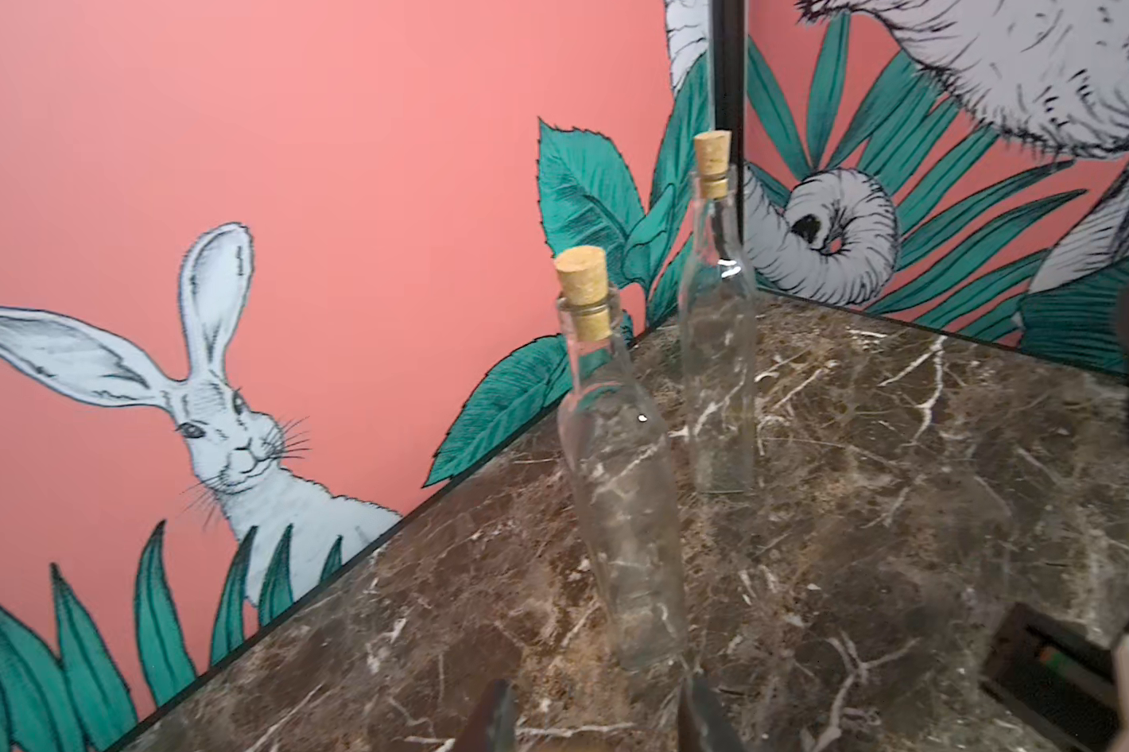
What's the minimum gripper opening that fits around the bottle near (x=615, y=445) (metres)?
Answer:
0.053
What's the depth to the cork near (x=711, y=144) (metres)?
Answer:
0.328
What's the distance from my viewpoint to the bottle near (x=615, y=445) (metres)?
Answer:
0.262
How far is the bottle near (x=615, y=445) to the cork near (x=711, y=144) (metres)?
Answer:
0.190
